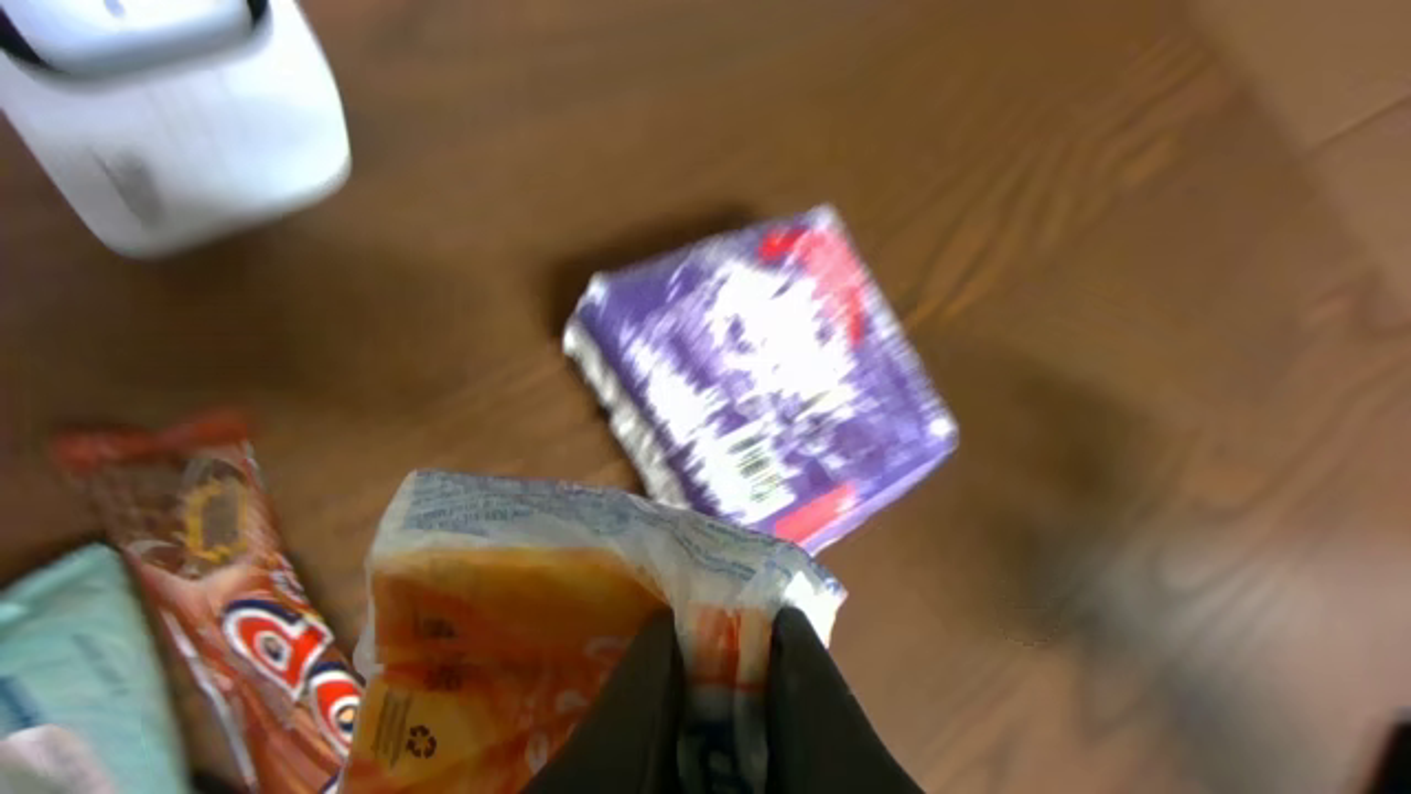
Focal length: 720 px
Q: Does the orange packet at [168, 481] lie within pixel columns 0 to width / 2?
A: Yes
Q: If a hook dragged the orange packet at [168, 481] horizontally until it lined up with the picture's centre, would it move right or left?
A: Right
